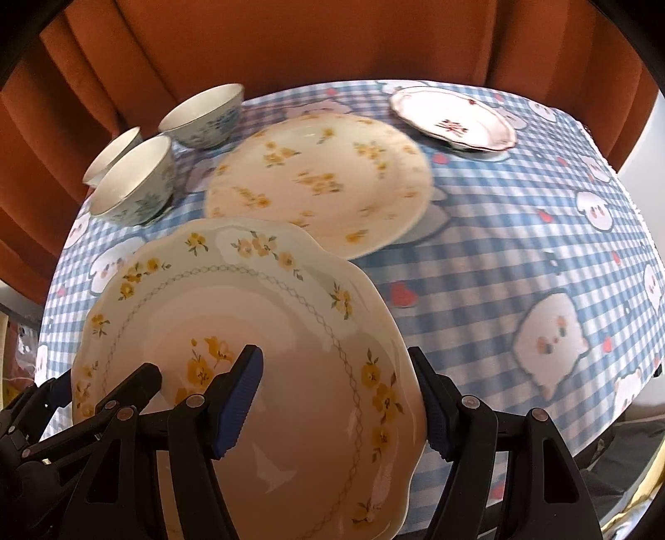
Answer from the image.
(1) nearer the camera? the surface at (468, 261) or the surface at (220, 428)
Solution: The surface at (220, 428)
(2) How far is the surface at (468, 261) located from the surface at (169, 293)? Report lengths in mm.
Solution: Approx. 228 millimetres
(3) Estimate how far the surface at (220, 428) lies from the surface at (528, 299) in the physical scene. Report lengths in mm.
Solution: Approx. 237 millimetres
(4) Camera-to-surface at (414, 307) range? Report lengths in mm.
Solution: Approx. 184 millimetres
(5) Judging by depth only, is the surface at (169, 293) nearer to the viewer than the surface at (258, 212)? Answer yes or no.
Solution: Yes
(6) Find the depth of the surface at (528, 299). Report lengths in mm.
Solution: Approx. 175 millimetres
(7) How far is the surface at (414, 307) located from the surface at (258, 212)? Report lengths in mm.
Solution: Approx. 155 millimetres
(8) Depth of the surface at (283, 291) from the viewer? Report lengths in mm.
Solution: Approx. 132 millimetres
